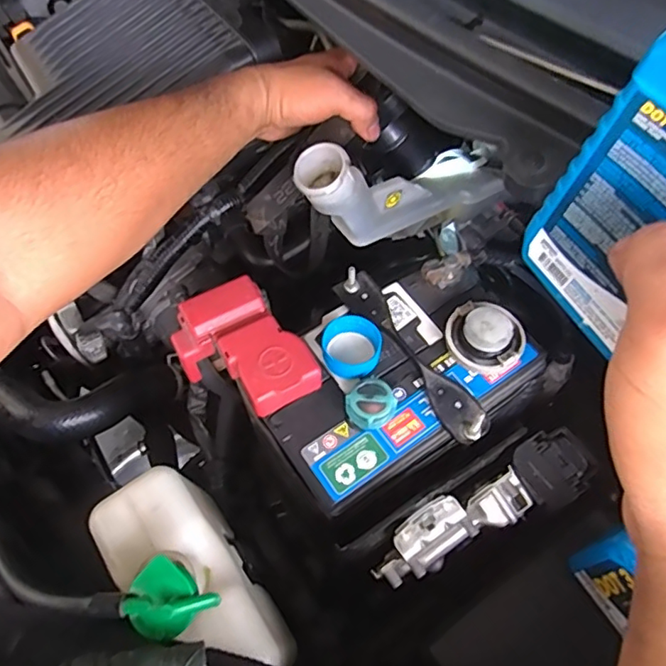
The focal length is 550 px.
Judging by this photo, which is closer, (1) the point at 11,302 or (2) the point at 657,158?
(2) the point at 657,158

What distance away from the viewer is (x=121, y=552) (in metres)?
0.366

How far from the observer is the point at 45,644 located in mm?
337

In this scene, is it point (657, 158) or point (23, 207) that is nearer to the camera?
point (657, 158)

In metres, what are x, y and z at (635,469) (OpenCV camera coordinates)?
(0.080, 0.036, 0.146)

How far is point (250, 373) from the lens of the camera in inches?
13.65

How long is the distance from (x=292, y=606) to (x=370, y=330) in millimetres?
267

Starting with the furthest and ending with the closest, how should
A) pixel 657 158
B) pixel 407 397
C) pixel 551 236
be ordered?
1. pixel 407 397
2. pixel 551 236
3. pixel 657 158

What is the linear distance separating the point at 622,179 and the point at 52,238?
0.869ft

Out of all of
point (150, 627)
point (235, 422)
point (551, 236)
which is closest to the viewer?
point (551, 236)

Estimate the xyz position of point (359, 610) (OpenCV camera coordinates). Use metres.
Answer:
(0.026, 0.265, 0.530)

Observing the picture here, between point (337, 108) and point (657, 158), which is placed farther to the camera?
point (337, 108)

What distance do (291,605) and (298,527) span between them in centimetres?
6.6

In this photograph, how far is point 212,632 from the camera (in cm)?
33.6

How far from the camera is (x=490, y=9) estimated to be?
308 mm

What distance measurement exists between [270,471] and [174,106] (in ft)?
1.101

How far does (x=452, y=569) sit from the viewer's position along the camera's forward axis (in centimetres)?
53.2

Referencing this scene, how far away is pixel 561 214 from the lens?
0.210m

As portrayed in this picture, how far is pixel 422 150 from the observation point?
495mm

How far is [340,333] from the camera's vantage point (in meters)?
0.394

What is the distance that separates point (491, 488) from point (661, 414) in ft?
0.805

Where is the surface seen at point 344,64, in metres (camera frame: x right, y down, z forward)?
(0.009, -0.217, 0.441)
